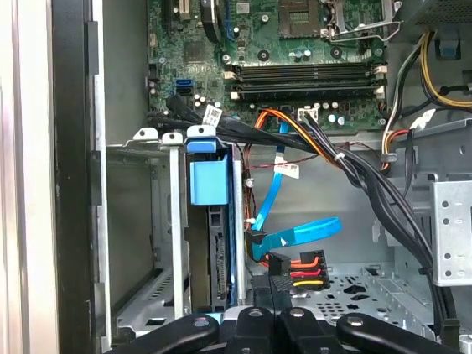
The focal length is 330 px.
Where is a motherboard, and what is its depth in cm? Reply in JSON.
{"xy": [251, 35], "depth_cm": 34.4}
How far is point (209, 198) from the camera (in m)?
0.20
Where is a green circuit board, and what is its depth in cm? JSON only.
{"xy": [272, 13], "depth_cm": 34.3}
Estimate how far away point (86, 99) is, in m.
0.19
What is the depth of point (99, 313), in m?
0.19
